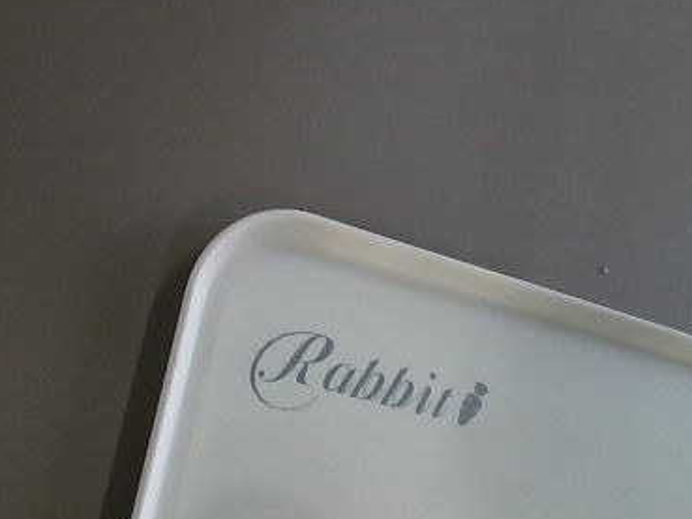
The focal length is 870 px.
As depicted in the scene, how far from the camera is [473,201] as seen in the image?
1.068 feet

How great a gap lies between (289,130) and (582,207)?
0.122m

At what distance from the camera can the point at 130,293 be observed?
0.267m

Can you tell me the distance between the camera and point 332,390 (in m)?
0.290

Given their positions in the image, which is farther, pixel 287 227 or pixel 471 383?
pixel 471 383

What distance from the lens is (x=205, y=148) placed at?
0.933 ft

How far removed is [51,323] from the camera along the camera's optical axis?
0.839ft

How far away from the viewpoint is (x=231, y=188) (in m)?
0.286

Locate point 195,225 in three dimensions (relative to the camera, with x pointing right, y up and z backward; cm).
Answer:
(-4.8, 1.1, -27.9)

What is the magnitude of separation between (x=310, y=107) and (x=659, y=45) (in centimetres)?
16.0

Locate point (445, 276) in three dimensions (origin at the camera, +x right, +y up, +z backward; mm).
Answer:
(34, -6, -310)

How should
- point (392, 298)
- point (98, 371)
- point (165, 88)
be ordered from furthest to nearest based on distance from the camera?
point (392, 298) → point (165, 88) → point (98, 371)

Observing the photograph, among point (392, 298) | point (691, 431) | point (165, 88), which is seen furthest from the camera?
point (691, 431)

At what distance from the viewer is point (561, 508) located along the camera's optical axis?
32.2 centimetres

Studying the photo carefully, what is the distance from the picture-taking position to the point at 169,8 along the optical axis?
28.5cm

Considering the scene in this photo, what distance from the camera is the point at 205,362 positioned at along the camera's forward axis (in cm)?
27.3

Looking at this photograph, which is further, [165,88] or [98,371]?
[165,88]

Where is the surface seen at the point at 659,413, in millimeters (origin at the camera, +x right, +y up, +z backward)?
(121, -60, -347)

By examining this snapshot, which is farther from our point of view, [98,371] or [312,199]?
[312,199]

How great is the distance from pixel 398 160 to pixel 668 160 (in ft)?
0.404

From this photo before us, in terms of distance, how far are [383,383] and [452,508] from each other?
0.051 metres

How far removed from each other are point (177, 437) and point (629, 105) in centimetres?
22.3

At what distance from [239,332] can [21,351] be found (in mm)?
68
